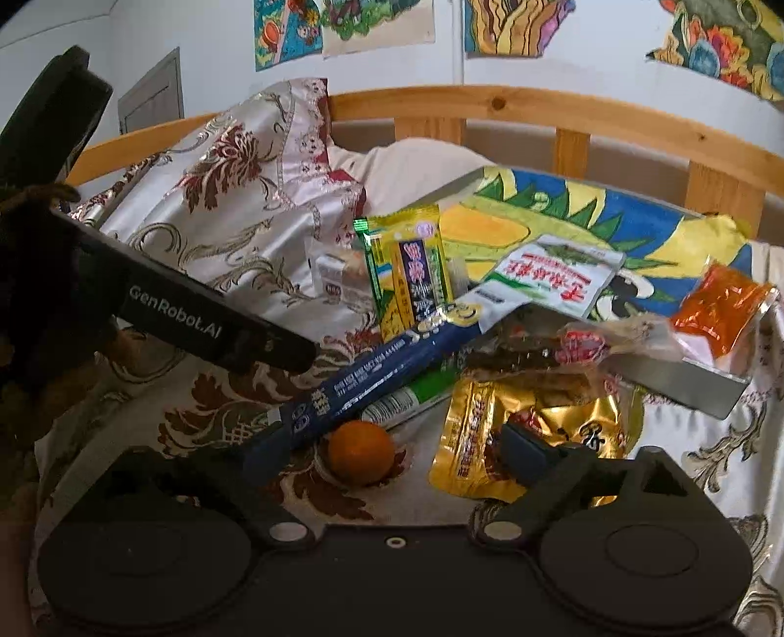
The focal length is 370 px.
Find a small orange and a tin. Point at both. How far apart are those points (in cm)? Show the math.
Small orange: pixel (359, 453), depth ≈ 17.0 cm
Tin: pixel (686, 386), depth ≈ 16.6 cm
Gap in the image plane ≈ 19.2 cm
Depth gap = 17.0 - 16.6 = 0.4 cm
Distance = √(gap in the image plane² + depth gap²) = √(19.2² + 0.4²) = 19.2 cm
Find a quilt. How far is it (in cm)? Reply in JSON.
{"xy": [235, 235], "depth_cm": 33.2}
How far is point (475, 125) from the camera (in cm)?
46.1
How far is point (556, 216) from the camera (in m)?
0.375
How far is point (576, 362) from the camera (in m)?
0.152
